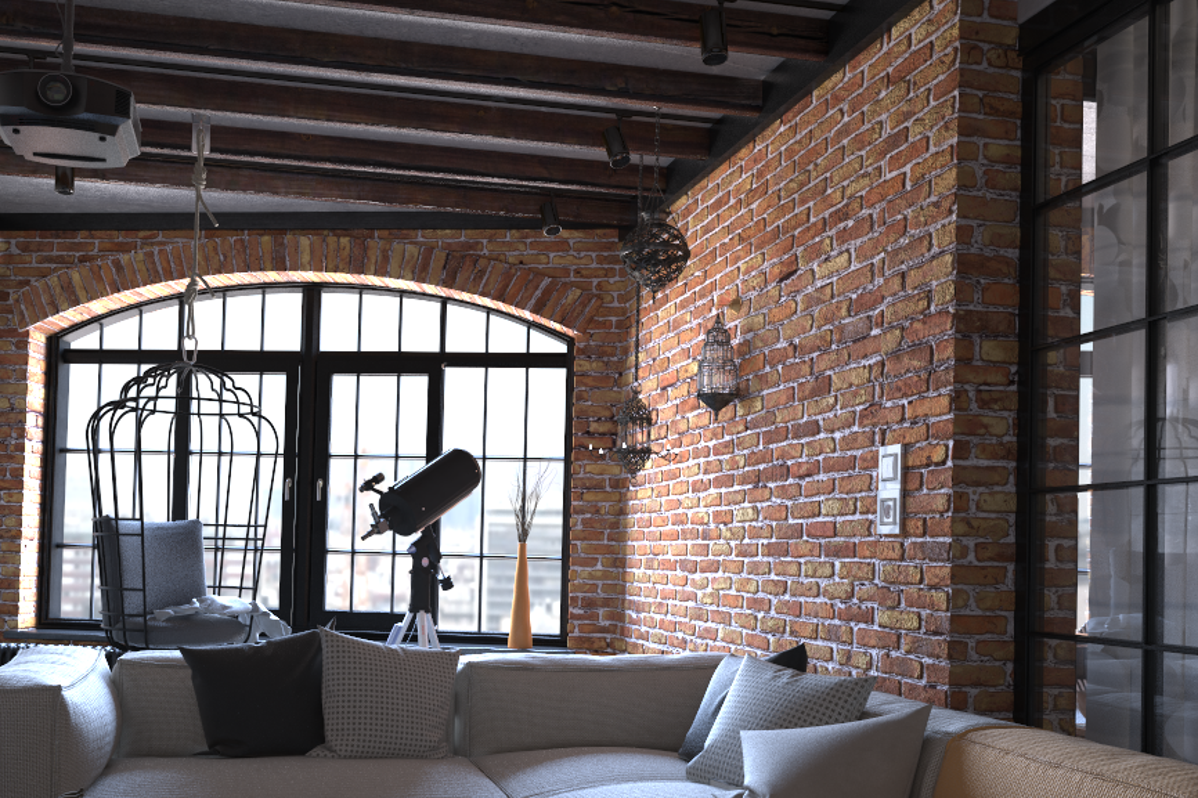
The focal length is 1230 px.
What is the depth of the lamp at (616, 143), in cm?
477.5
